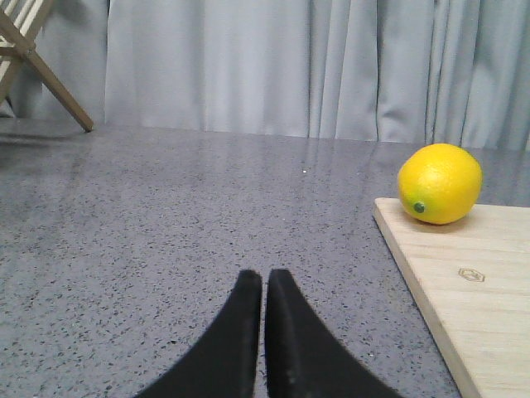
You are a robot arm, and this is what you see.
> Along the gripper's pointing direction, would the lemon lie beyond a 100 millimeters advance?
Yes.
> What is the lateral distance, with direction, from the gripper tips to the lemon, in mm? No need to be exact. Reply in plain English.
For the fingers to line up with the lemon, the hand should shift 147 millimeters to the right.
